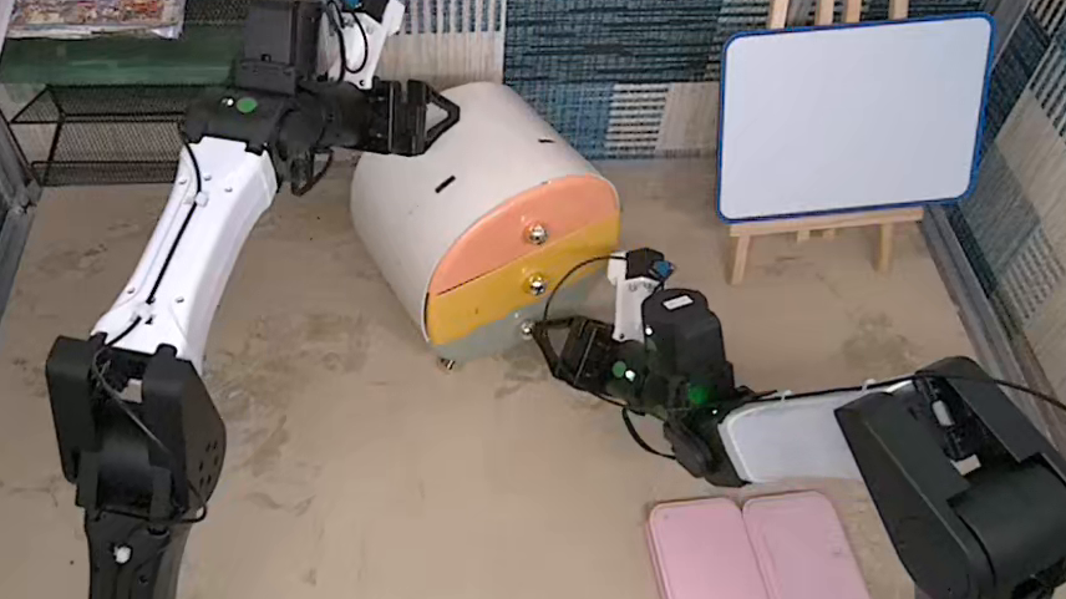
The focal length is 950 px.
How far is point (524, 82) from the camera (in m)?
1.178
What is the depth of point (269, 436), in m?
0.993
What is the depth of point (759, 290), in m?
1.109
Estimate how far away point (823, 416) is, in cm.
62.2
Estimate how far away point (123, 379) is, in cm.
62.8
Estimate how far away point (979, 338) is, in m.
1.090
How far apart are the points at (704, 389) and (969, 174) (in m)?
0.506
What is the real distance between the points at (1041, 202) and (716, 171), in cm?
35.6
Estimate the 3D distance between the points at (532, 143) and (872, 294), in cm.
48.9
